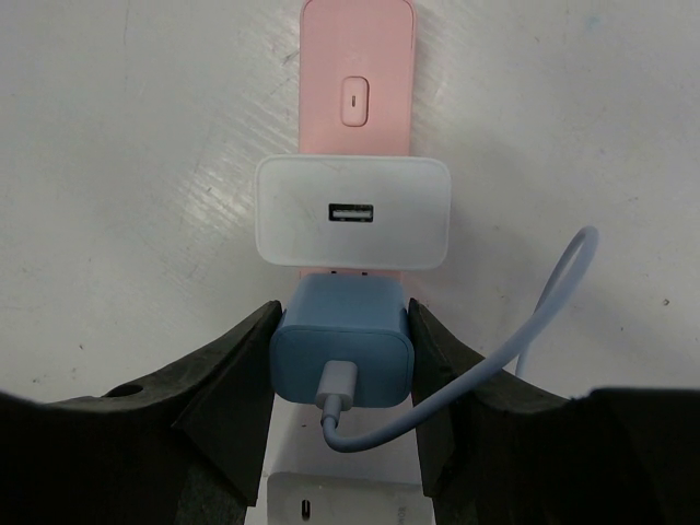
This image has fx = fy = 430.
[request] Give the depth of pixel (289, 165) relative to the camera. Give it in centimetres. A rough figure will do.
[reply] 12 cm
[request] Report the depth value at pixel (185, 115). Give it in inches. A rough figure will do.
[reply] 8 in
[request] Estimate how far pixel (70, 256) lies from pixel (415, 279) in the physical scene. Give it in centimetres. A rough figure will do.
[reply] 17 cm
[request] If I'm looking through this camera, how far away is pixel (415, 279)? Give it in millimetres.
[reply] 206 mm
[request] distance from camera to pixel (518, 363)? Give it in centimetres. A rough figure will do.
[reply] 21 cm
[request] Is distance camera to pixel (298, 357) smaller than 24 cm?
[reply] Yes
